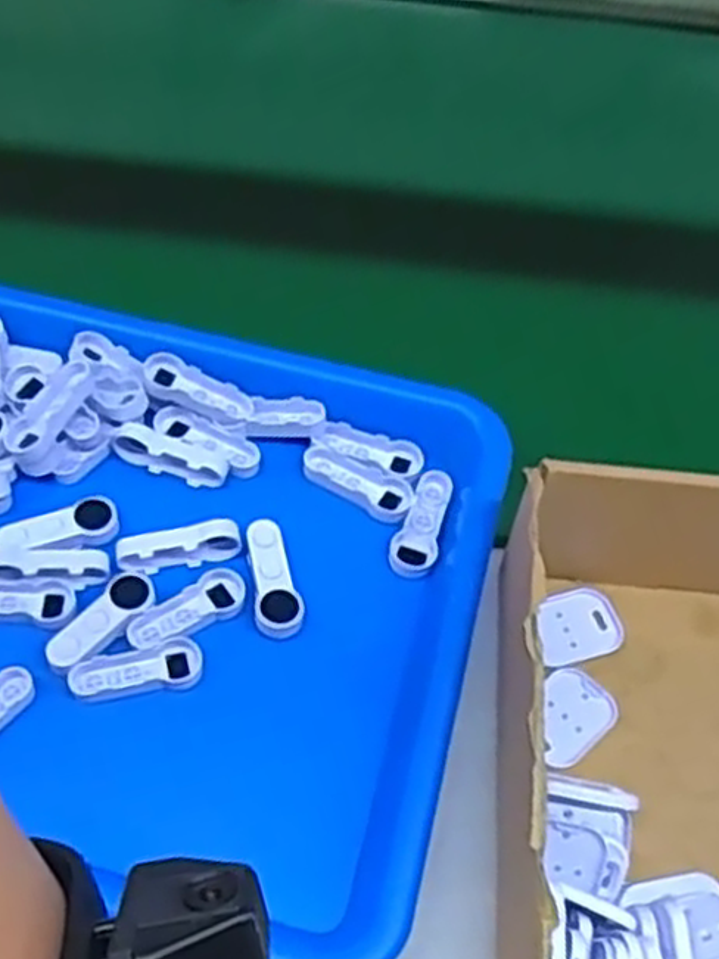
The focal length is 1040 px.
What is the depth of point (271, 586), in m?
0.419
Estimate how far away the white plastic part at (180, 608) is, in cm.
42.0
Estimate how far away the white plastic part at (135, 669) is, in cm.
40.5
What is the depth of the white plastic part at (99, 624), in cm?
41.1
